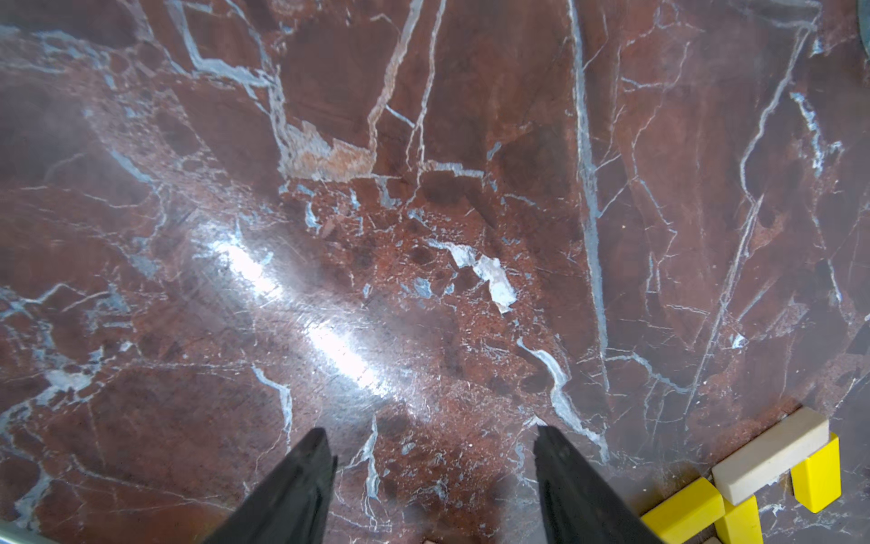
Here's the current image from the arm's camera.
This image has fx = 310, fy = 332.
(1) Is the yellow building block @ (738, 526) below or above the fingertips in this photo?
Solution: below
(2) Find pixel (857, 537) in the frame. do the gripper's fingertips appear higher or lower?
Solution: higher
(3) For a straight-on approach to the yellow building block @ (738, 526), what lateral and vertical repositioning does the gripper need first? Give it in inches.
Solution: right by 10.0 in / down by 8.0 in
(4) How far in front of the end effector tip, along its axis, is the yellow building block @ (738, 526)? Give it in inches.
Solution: roughly 2.9 in
